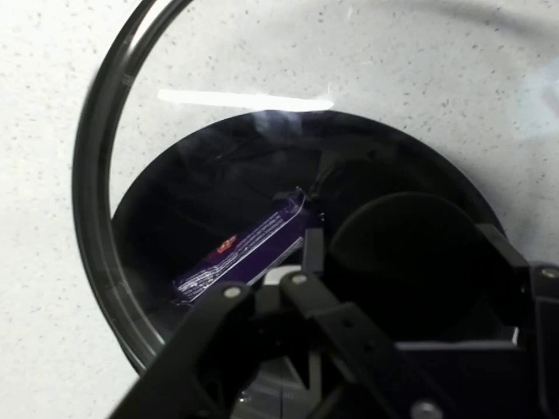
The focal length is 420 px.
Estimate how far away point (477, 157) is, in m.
0.302
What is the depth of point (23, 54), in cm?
29.8
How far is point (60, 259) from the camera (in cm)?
35.7
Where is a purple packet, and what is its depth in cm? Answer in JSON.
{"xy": [256, 249], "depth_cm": 30.2}
